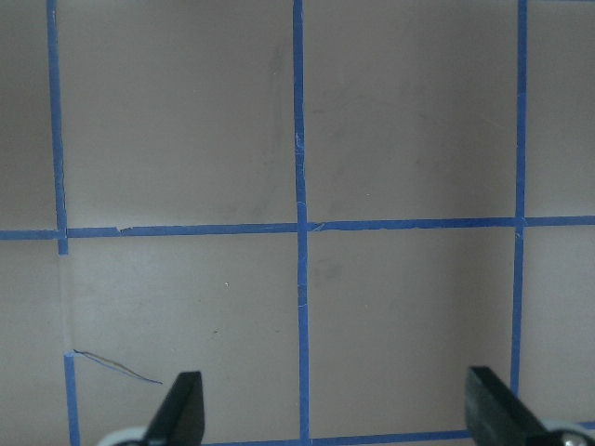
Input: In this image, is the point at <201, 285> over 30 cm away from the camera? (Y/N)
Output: Y
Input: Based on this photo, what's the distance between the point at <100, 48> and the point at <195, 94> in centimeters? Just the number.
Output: 10.2
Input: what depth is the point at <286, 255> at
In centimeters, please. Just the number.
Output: 45.9
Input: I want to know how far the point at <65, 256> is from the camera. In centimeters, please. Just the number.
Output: 44.5
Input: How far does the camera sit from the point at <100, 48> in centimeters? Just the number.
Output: 43.0
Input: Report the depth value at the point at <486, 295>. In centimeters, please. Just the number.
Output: 47.7
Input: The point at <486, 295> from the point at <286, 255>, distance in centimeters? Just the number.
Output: 22.6
